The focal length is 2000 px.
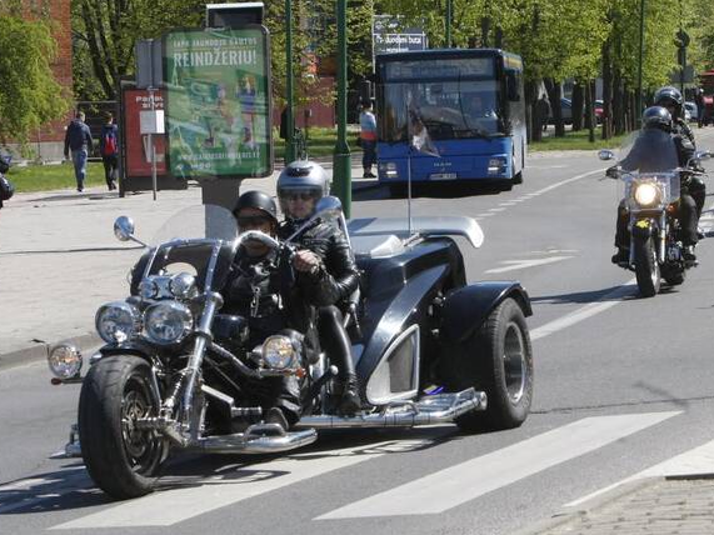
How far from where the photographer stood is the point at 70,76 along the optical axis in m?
70.0

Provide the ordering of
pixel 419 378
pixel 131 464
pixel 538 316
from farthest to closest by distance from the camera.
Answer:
pixel 538 316
pixel 419 378
pixel 131 464

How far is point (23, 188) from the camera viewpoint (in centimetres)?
4733

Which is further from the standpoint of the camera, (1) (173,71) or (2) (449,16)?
(2) (449,16)

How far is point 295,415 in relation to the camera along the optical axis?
8.96 m

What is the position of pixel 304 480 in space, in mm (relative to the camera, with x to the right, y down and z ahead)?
(-232, 946, 8897)

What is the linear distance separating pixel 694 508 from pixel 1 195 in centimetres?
1848

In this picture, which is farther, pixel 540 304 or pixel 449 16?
pixel 449 16

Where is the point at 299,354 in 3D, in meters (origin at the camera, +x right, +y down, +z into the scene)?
(-0.25, 0.38, 8.76)

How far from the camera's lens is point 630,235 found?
17.8 metres

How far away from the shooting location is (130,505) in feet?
27.6

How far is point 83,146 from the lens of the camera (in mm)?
46108

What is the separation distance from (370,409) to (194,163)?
16.1m

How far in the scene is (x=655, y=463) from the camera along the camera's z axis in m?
8.77

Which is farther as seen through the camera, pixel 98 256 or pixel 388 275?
pixel 98 256

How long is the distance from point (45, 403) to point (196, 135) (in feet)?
40.5

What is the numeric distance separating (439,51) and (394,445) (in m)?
31.7

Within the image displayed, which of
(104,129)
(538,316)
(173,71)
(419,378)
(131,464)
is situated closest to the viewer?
(131,464)

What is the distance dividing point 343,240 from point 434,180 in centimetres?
3234

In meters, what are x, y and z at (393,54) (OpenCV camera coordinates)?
(0.73, -4.32, 40.50)

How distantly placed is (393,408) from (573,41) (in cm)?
6000

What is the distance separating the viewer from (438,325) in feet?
33.0

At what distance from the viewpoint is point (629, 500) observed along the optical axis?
279 inches
